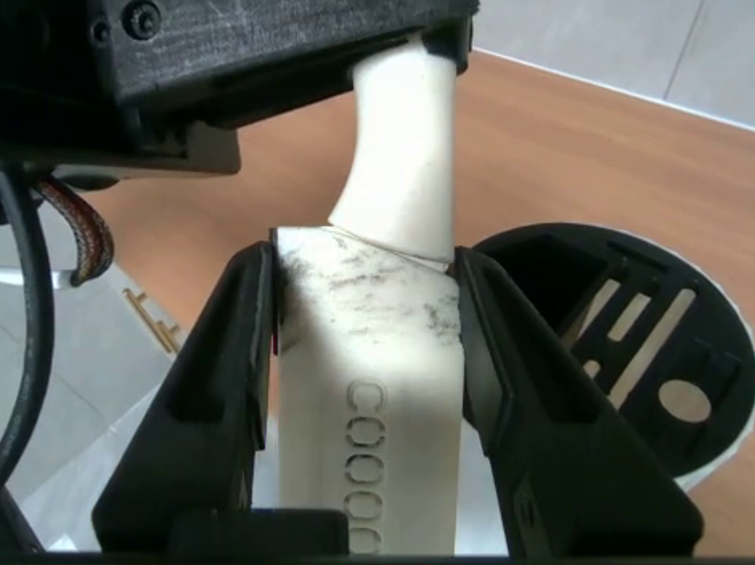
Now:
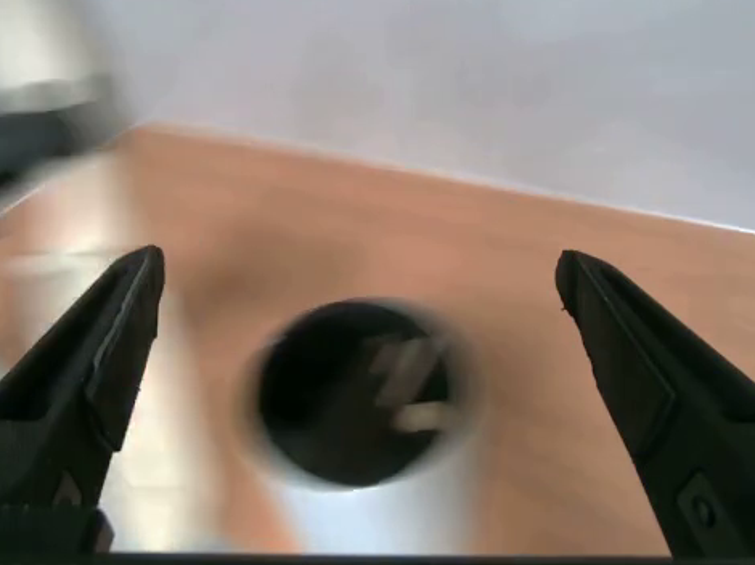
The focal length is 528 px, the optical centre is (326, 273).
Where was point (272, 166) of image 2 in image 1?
hidden
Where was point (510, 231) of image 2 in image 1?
[701, 169]
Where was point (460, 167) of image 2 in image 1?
[649, 81]
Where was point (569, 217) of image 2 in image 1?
out of view
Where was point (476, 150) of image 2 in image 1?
[681, 60]
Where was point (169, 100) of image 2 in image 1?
out of view
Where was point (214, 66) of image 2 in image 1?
out of view
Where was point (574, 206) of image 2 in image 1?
out of view
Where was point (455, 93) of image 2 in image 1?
out of view
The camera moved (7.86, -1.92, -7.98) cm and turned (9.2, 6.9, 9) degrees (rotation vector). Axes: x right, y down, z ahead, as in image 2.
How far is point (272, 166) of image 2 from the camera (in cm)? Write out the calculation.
In image 1: hidden, so can't triangulate
Estimated depth ≈ 99.4 cm
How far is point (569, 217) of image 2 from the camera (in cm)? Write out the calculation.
In image 1: out of view, so can't triangulate
Estimated depth ≈ 72.1 cm
